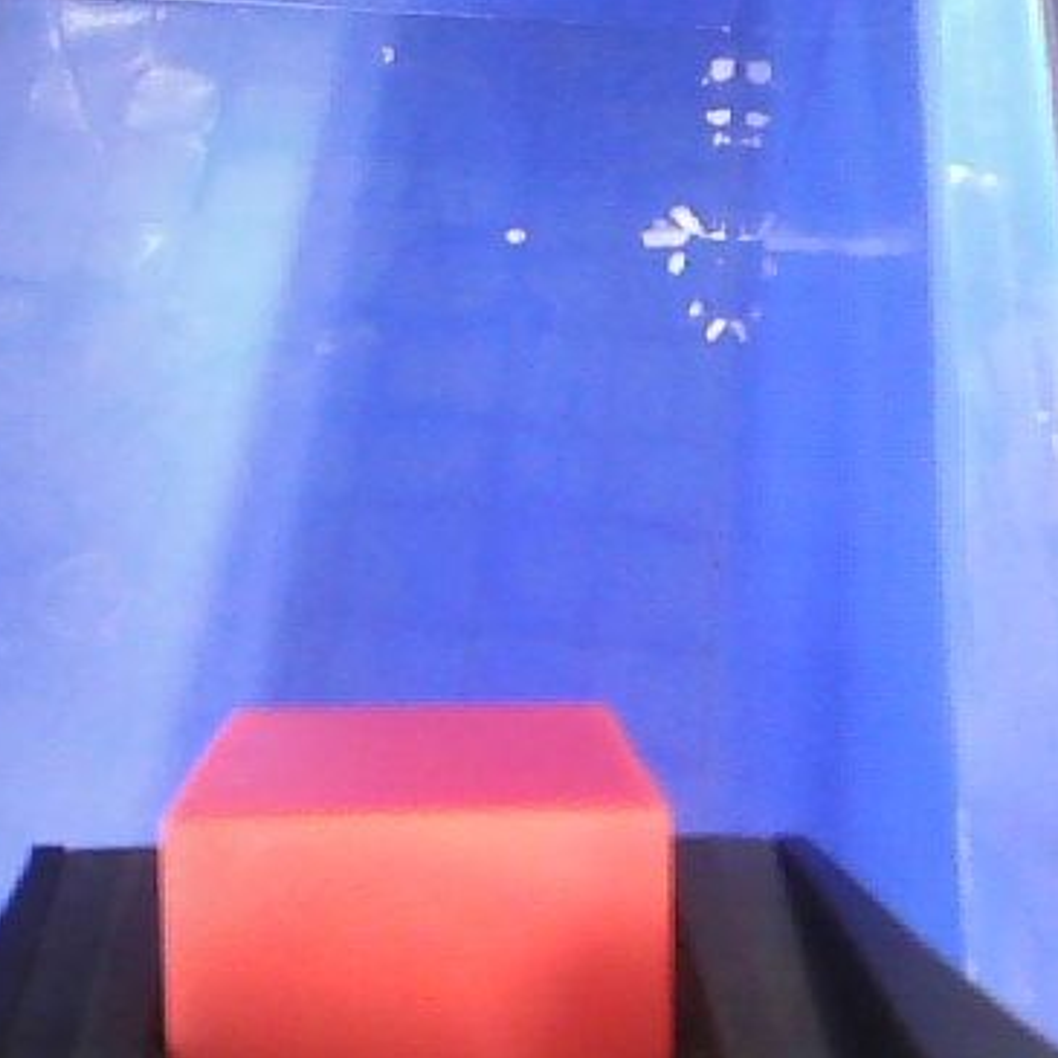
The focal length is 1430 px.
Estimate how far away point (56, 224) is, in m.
0.429
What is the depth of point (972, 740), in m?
0.157
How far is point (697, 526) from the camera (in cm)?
36.7
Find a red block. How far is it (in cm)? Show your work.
Pixel: (413, 897)
Opposite edges: (169, 1000), (671, 1000)
Span in the image = 671 - 169 = 502 px
Physical span: about 3.3 cm
Distance = focal length * physical span / span in the image = 1430 * 3.3 / 502 = 9.4 cm
